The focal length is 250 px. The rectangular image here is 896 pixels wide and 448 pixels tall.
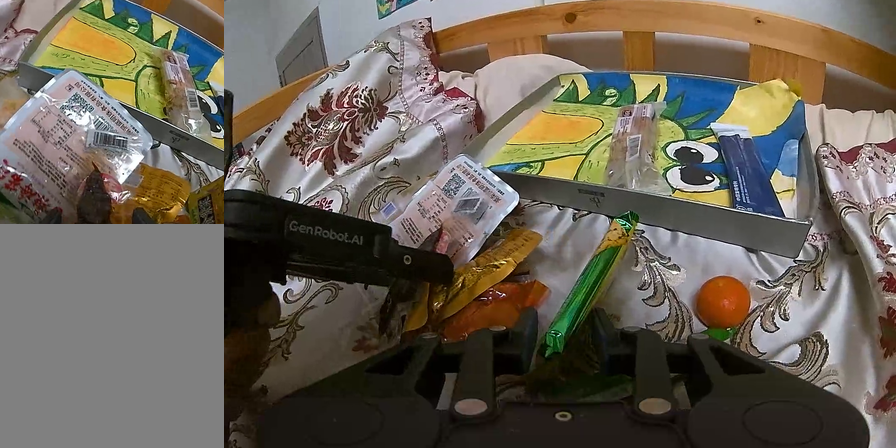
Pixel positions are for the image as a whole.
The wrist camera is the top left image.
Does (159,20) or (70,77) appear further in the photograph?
(159,20)

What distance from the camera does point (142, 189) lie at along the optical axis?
0.185 meters

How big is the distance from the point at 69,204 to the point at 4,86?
4.48 inches

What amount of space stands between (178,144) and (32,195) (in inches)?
6.86

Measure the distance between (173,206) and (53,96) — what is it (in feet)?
0.408

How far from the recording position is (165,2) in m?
0.432

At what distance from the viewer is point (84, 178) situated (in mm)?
166

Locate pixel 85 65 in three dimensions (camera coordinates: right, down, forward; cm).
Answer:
(-3.3, -5.9, 31.0)

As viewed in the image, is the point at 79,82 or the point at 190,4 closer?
the point at 79,82

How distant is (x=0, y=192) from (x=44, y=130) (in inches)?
2.23

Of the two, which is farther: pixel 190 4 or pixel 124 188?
pixel 190 4

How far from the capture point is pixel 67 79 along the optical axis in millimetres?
202

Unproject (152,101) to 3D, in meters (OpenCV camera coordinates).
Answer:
(0.051, -0.014, 0.310)

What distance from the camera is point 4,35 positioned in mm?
298

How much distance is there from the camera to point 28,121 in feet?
0.558

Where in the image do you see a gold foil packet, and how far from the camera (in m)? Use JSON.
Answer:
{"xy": [158, 190], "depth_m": 0.183}

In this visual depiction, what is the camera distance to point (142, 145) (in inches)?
8.05

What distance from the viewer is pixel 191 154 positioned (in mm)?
271
